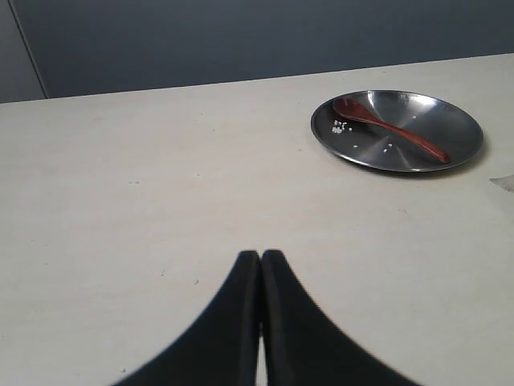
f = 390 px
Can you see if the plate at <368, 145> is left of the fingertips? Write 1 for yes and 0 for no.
0
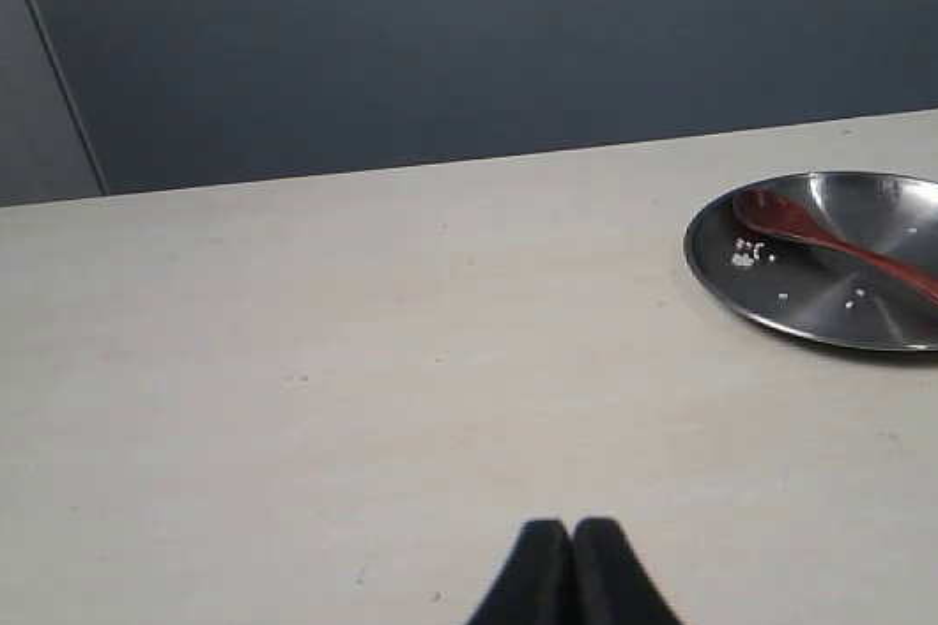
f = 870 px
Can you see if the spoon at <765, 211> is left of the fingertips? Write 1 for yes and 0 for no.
0
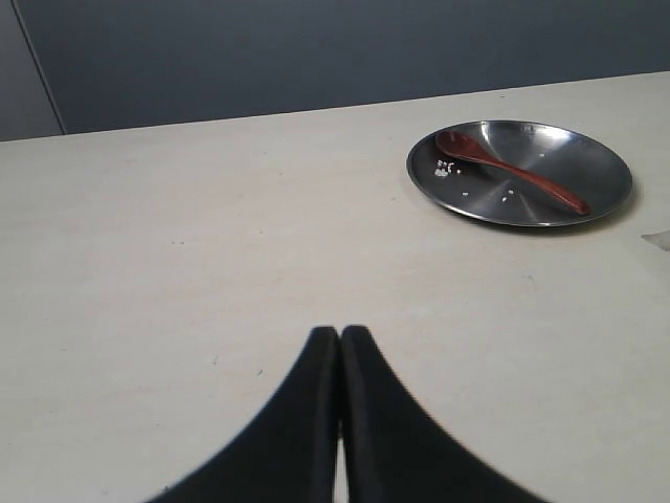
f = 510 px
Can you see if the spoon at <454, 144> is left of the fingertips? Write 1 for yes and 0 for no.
0
